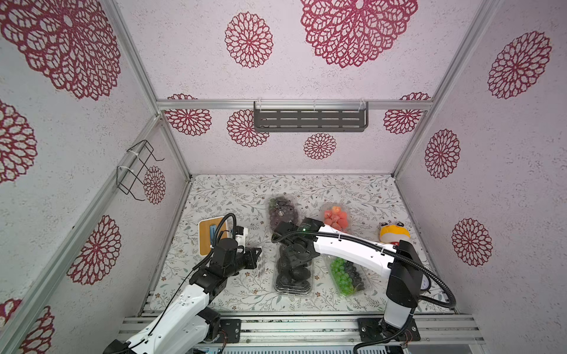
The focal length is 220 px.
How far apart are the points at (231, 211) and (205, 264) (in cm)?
46.0
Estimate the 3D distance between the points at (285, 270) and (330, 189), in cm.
53.0
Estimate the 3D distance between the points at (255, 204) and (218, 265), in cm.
51.7
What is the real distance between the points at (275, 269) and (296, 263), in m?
0.151
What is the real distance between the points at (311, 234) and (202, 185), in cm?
84.3
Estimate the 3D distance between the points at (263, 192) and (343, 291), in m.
0.609
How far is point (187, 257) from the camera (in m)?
0.930
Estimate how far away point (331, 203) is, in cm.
111.7
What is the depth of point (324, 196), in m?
1.142
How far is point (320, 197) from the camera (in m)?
1.142
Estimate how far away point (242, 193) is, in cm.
115.6
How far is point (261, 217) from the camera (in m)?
1.060
